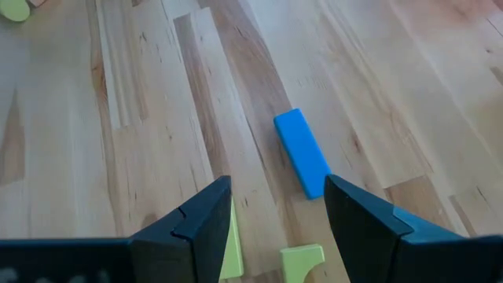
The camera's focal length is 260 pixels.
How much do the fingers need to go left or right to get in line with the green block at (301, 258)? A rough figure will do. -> Approximately 25 mm to the right.
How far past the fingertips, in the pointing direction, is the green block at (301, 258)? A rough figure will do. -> The green block at (301, 258): 54 mm.
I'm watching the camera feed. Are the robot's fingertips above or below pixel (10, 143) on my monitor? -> The robot's fingertips appear below pixel (10, 143) in the photo.
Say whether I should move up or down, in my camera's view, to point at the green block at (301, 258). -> Shift down.
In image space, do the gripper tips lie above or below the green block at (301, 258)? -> In the image, the gripper tips are above the green block at (301, 258).
